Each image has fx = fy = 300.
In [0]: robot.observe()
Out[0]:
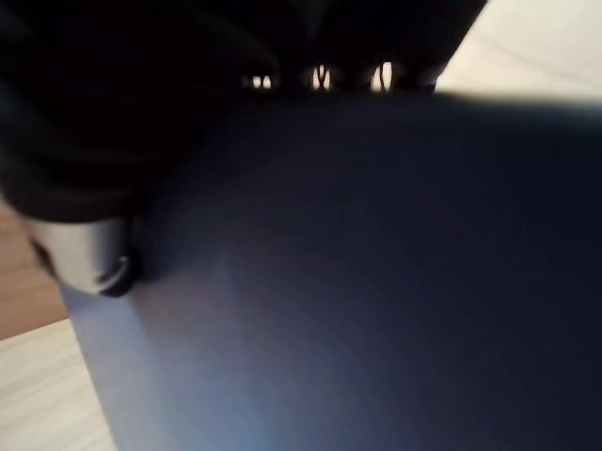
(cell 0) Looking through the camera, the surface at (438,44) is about 6 centimetres away.
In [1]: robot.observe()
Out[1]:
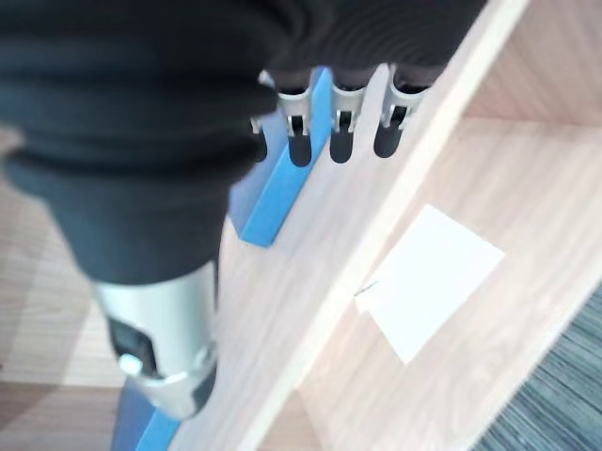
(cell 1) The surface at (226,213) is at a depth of 6 centimetres.
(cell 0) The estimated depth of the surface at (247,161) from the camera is 7 centimetres.
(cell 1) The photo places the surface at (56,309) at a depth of 45 centimetres.
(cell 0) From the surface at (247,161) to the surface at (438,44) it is 5 centimetres.
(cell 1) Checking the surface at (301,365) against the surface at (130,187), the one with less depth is the surface at (130,187).
